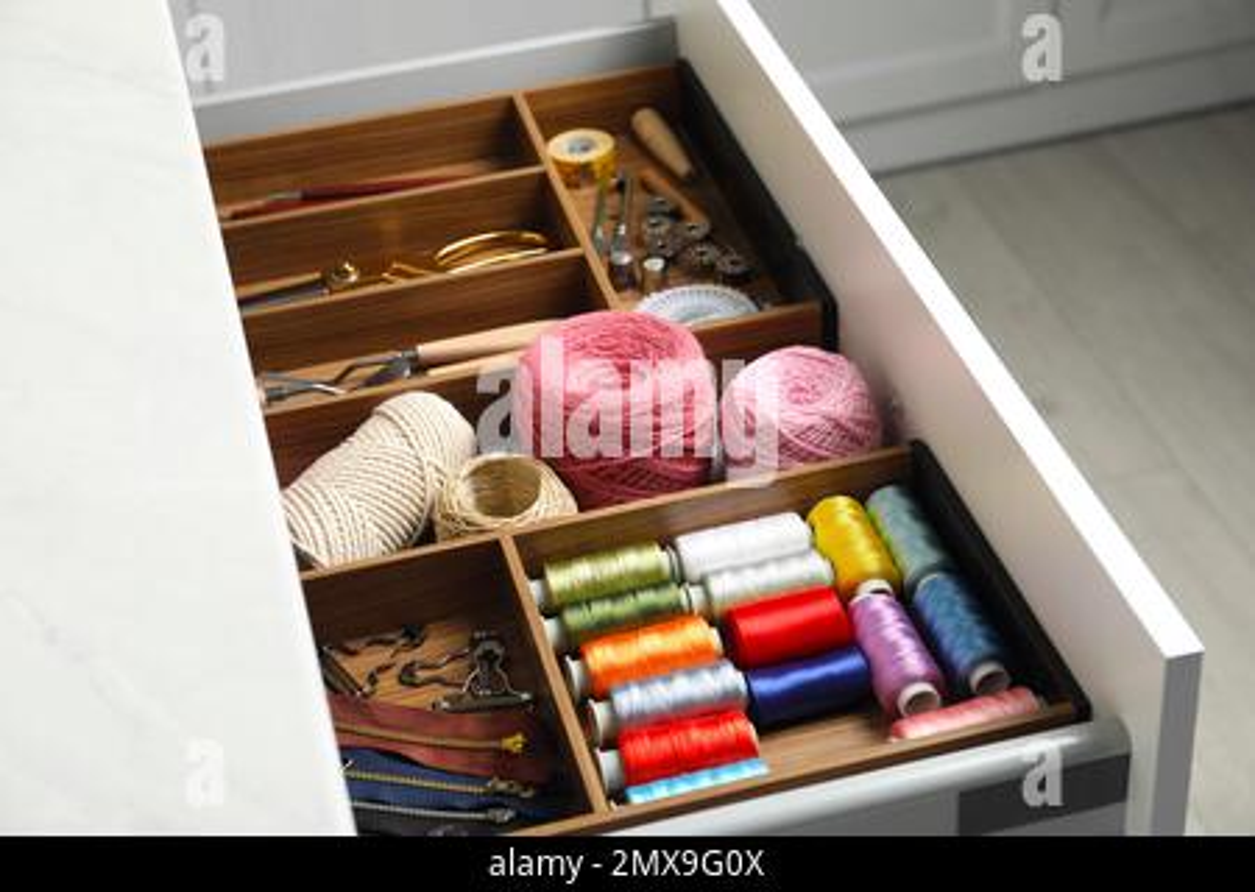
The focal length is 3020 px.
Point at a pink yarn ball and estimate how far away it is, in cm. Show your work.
Position in the image: (617, 405)
Endpoints: (520, 360), (709, 450)
Size in pixels = sqrt((709 - 520)^2 + (450 - 360)^2) = 209 px
True size ≈ 9.1 cm
Depth = focal length * true size / size in pixels = 3020 * 9.1 / 209 = 131.5 cm
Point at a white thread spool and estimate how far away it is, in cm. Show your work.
Position in the image: (667, 701)
Endpoints: (589, 720), (743, 678)
Size in pixels = sqrt((743 - 589)^2 + (720 - 678)^2) = 160 px
True size ≈ 6.3 cm
Depth = focal length * true size / size in pixels = 3020 * 6.3 / 160 = 118.9 cm
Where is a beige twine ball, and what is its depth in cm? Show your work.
Position in the image: (377, 480)
Endpoints: (299, 550), (455, 411)
Size in pixels = sqrt((455 - 299)^2 + (550 - 411)^2) = 209 px
True size ≈ 9.1 cm
Depth = focal length * true size / size in pixels = 3020 * 9.1 / 209 = 131.5 cm
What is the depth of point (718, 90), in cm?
152.5
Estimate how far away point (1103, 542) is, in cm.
112.8
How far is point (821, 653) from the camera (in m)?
1.23
